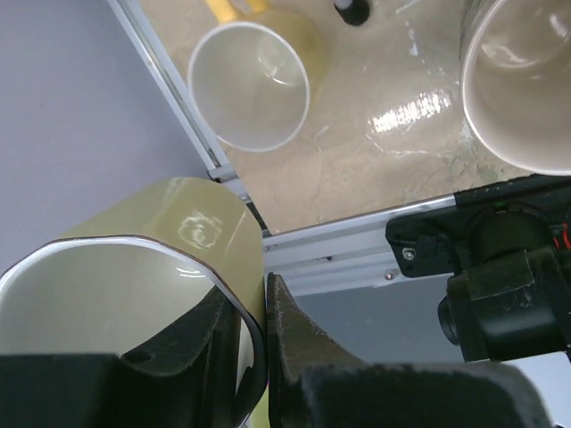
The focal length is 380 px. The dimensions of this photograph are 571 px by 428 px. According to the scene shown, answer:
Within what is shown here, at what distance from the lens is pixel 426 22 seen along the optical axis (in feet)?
0.913

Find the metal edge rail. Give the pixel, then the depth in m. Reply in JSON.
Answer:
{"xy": [335, 258], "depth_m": 0.427}

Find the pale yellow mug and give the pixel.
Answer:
(186, 214)

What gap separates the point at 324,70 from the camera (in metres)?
0.289

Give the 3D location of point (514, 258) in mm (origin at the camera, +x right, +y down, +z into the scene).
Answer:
(150, 29, 253)

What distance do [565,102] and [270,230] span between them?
28.7 cm

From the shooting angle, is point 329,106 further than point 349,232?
No

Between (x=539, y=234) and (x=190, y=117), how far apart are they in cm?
33.4

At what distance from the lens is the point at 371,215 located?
381mm

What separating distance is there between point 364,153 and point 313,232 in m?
0.107

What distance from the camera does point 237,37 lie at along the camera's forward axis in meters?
0.252

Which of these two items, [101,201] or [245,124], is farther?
[101,201]

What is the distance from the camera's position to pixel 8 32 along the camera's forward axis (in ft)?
0.951

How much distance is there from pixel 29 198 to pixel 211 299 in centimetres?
24.5

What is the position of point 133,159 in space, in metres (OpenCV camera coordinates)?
(-0.149, -0.054, 0.371)

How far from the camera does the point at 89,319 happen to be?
147 millimetres

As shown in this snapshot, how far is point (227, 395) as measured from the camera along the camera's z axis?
97mm

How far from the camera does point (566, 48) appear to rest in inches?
10.21

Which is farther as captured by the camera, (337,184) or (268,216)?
(268,216)

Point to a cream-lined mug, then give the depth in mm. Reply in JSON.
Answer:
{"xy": [555, 80], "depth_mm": 241}

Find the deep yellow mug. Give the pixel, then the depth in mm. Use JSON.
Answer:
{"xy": [252, 85], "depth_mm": 300}
